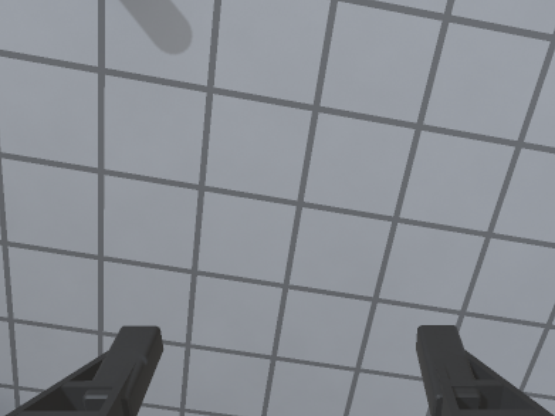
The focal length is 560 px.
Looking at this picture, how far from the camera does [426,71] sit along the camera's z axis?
23.6 centimetres

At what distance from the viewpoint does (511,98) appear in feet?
0.777

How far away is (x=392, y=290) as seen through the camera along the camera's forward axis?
0.282m

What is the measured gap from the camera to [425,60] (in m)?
0.234

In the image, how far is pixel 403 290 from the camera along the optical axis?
0.281 meters

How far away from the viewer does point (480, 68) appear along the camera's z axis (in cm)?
23.3

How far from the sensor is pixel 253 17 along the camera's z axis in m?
0.234

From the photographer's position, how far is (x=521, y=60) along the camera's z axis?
230 mm
